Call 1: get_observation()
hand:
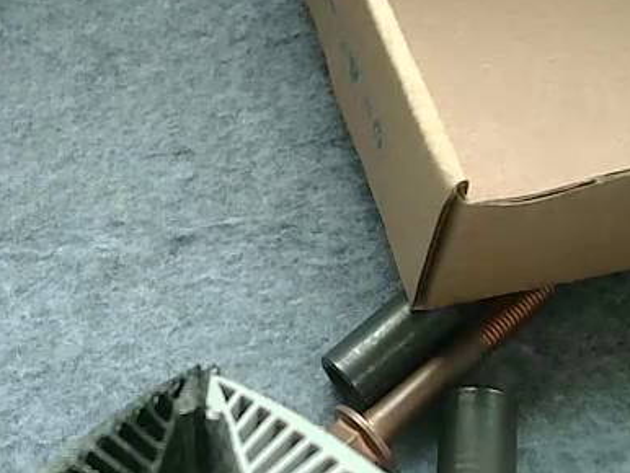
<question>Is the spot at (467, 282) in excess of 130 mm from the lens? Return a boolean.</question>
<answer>True</answer>
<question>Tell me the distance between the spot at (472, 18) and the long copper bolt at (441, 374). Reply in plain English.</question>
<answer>Going straight from the spot at (472, 18) to the long copper bolt at (441, 374) covers 131 mm.</answer>
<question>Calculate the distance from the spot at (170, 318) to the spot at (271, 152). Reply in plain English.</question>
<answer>Measured in 3D, the distance from the spot at (170, 318) to the spot at (271, 152) is 65 mm.</answer>
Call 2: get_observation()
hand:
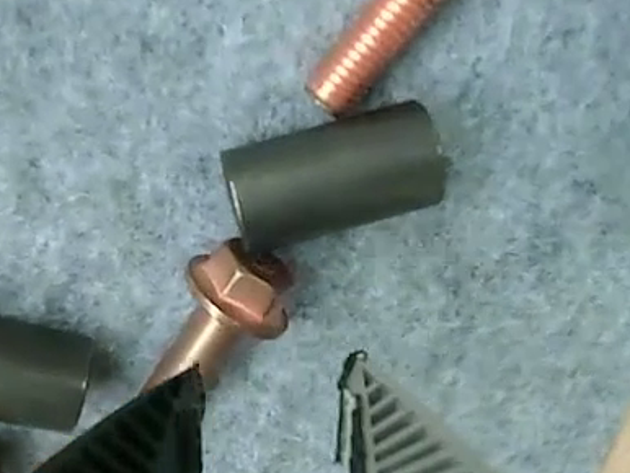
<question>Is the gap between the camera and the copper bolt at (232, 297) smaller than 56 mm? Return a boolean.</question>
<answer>False</answer>
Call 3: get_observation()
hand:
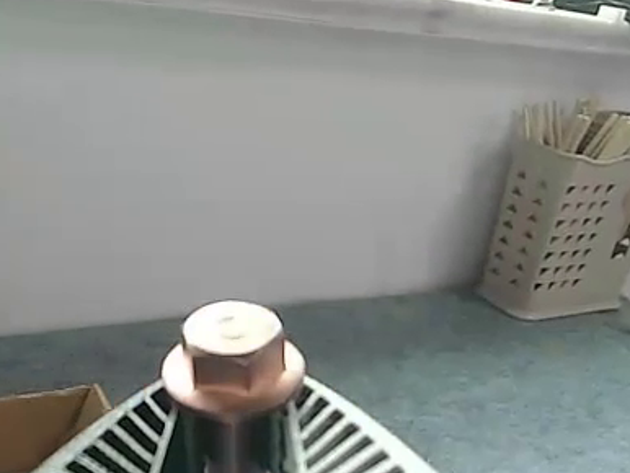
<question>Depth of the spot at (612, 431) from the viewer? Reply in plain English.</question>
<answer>Along the camera's viewing axis, the spot at (612, 431) is 549 mm out.</answer>
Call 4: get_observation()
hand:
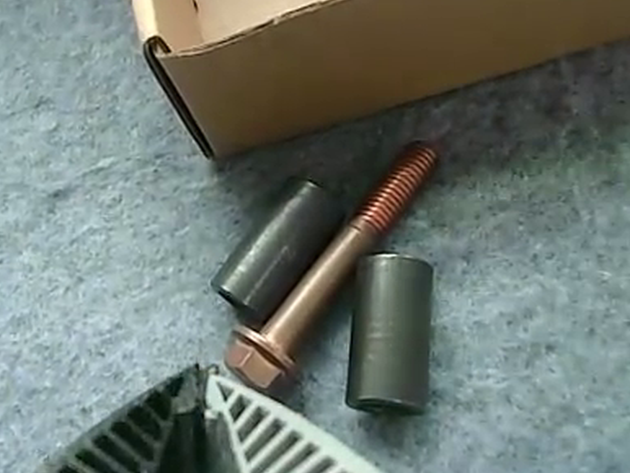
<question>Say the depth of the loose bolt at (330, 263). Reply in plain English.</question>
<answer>The picture puts the loose bolt at (330, 263) at a depth of 177 mm.</answer>
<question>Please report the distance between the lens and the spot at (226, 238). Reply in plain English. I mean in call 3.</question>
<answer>Looking through the camera, the spot at (226, 238) is about 578 mm away.</answer>
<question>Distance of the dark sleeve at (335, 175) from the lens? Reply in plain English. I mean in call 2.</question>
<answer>The dark sleeve at (335, 175) is at a depth of 117 mm.</answer>
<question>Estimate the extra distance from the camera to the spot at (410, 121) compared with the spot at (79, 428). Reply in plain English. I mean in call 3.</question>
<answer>The front-to-back separation from the spot at (79, 428) back to the spot at (410, 121) is 242 mm.</answer>
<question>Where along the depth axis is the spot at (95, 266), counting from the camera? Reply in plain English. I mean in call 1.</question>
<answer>The distance between the camera and the spot at (95, 266) comes out to 225 mm.</answer>
